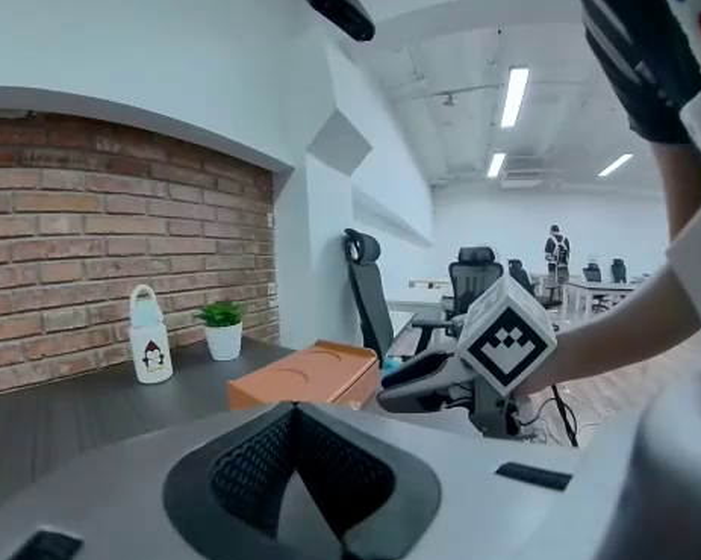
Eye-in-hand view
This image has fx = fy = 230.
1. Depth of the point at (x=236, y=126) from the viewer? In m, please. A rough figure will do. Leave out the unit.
0.62
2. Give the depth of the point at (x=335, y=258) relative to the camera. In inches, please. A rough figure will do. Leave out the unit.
42
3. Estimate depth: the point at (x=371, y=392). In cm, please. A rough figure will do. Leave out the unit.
42
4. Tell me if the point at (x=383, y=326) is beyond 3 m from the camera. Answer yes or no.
No
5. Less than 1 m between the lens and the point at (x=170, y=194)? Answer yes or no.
Yes
